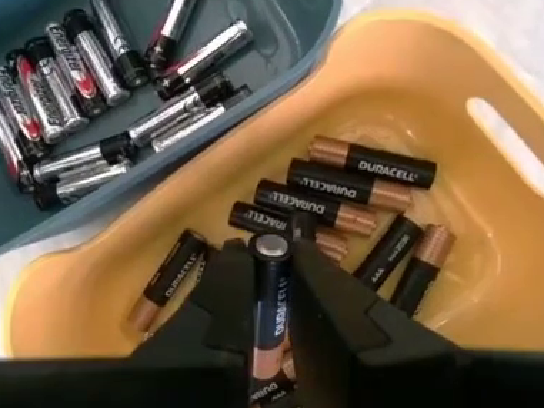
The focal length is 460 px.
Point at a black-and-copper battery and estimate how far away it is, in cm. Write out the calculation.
Position in the image: (393, 167)
Edges: (308, 147), (435, 176)
Apparent size = sqrt((435 - 308)^2 + (176 - 147)^2) = 130 px
True size: about 4.4 cm
Depth = focal length * true size / apparent size = 460 * 4.4 / 130 = 15.6 cm
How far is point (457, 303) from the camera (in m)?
0.157
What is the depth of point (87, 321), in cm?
16.4
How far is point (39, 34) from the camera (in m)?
0.199
